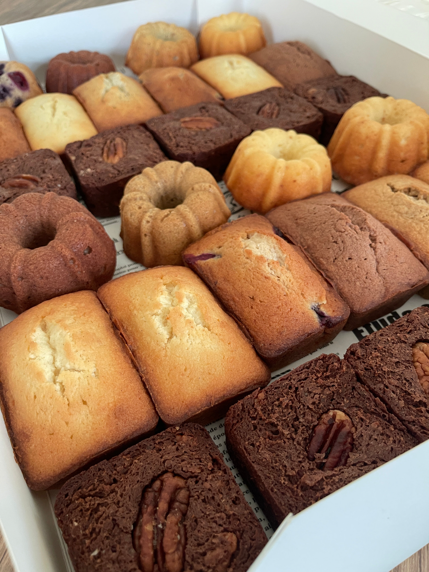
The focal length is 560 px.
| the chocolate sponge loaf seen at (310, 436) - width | 5.3 cm |
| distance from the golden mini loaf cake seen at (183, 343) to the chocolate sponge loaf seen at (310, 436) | 5.4 cm |
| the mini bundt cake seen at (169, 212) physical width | 5.1 cm |
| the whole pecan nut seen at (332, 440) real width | 1.4 cm |
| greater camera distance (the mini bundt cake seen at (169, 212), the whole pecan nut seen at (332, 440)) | the mini bundt cake |
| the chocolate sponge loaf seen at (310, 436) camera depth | 18.4 cm |
